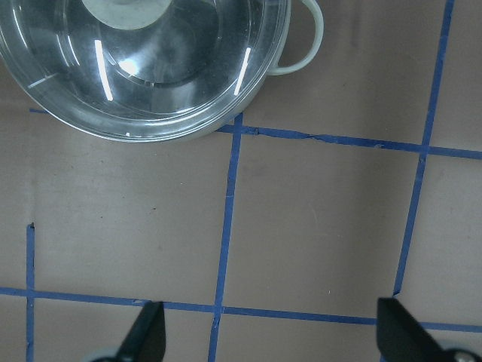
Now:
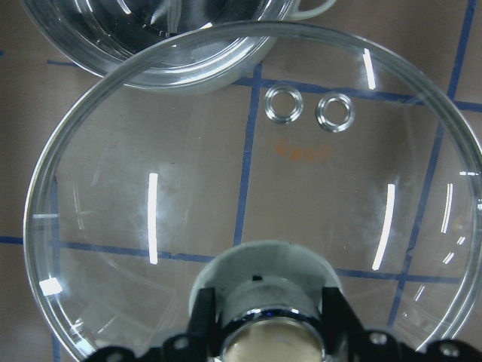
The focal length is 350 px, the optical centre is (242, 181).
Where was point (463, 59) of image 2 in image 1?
[436, 107]
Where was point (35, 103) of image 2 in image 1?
[15, 150]
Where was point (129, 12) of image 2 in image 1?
[114, 63]
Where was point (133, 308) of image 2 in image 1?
out of view
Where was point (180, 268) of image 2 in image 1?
hidden
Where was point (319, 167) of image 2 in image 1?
[301, 211]
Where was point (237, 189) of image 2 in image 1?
[220, 235]
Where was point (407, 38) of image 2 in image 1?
[381, 87]
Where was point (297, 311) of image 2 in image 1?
moved
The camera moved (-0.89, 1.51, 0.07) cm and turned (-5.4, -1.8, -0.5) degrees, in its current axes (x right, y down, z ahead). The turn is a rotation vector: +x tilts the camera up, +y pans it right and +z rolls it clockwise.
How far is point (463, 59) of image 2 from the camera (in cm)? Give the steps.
In image 1: (436, 107)
Lens distortion: small
With the camera's turn undone = (436, 107) rotated by (5.4, 1.8, 0.5) degrees = (457, 72)
Disparity in y = 72 − 59 = 13 px
Pixels from centre = 72 − 181 = -109 px
Depth = (focal length × move down − pixels from centre × move ahead) ÷ disparity = (350 × 1.51 − (-109) × 0.07) ÷ 13 = (528.5 − (-7.63)) ÷ 13 = 536.13 ÷ 13 = 41.2 cm
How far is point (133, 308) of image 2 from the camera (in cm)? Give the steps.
In image 1: out of view, so can't triangulate
Depth ≈ 42.8 cm
